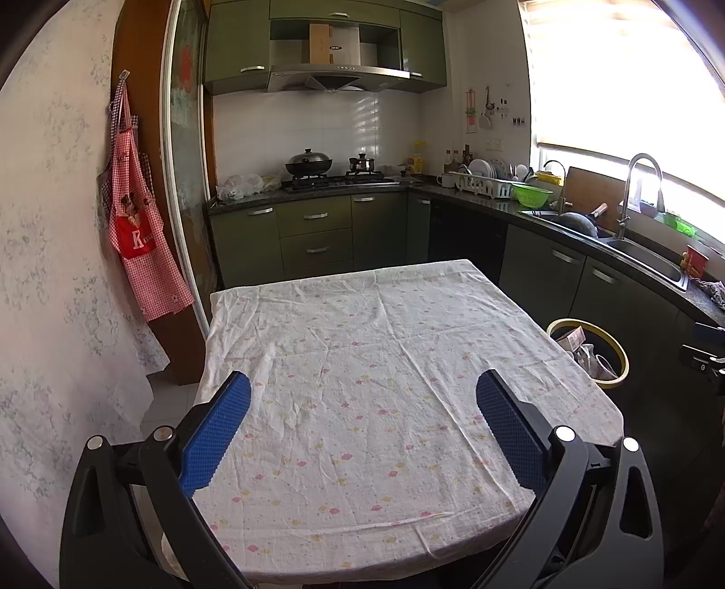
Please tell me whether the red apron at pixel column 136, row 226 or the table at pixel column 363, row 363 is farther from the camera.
red apron

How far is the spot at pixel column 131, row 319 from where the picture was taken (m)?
0.864

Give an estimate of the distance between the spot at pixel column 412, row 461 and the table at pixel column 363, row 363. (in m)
0.173

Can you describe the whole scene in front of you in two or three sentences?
I'm in a kitchen, facing a large table draped with a pale cloth that has a small floral print. Behind it are a stove with cookware under a range hood, and a dark counter with a sink runs beneath a bright window on the right. Checked aprons hang on the left, and my two blue-padded gripper fingers are at the bottom of the view.

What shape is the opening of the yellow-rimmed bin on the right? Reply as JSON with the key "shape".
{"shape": "round"}

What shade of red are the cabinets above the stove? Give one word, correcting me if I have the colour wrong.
Green

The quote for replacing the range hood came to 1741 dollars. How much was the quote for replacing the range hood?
1741 dollars

